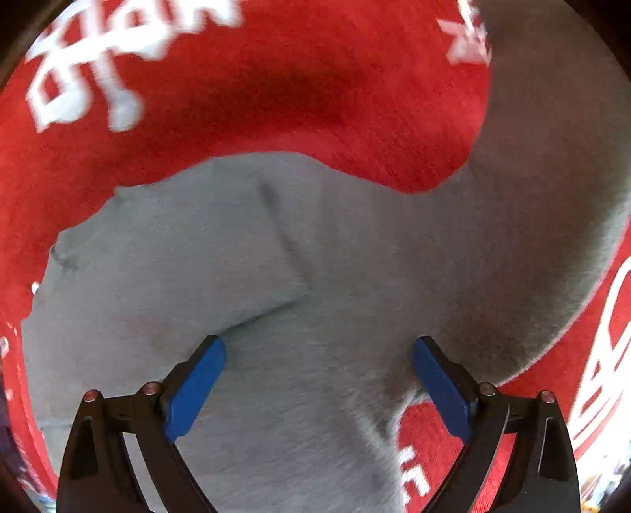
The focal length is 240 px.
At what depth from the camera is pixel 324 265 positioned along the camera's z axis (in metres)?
0.147

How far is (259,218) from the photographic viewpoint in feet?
0.501

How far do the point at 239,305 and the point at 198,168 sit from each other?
0.365ft

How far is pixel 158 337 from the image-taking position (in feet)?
0.420

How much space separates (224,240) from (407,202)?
0.125m

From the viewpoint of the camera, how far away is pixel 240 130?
0.178 meters

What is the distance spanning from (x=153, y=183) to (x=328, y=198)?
5.68 inches

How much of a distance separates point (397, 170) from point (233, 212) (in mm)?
132

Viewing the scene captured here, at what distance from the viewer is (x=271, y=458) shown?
10.2 centimetres

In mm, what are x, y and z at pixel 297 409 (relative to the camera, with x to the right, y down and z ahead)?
(-11, 76, 116)

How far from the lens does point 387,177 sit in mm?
184

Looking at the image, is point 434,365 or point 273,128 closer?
point 434,365

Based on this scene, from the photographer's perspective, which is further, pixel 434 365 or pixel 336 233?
pixel 336 233

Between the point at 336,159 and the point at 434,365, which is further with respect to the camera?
the point at 336,159

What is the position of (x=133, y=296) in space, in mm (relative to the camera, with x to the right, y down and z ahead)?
(-128, 20, 136)

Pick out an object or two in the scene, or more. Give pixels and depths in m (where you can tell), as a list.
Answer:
- grey sweater (315, 284): 0.143 m
- raised sleeve (551, 166)
- red blanket (276, 99)

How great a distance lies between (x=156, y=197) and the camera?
0.518 feet

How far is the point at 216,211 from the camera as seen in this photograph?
15.3 cm
